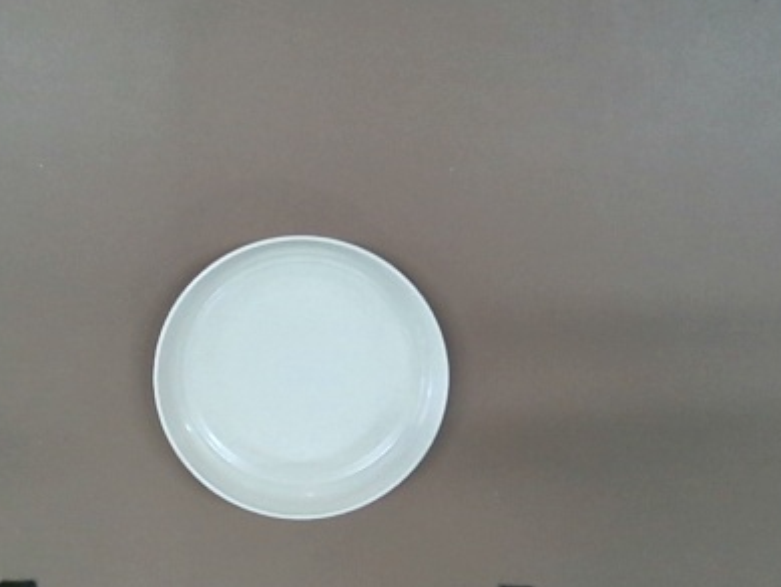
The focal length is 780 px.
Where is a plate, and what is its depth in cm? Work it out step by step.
Position in the image: (302, 372)
Edge pixels: (153, 376), (448, 376)
Span in pixels = 448 - 153 = 295 px
Actual span: about 19.9 cm
Distance = focal length * actual span / span in pixels = 780 * 19.9 / 295 = 52.6 cm
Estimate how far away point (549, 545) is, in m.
0.576
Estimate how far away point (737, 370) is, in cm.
55.1
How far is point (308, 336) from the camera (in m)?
0.537
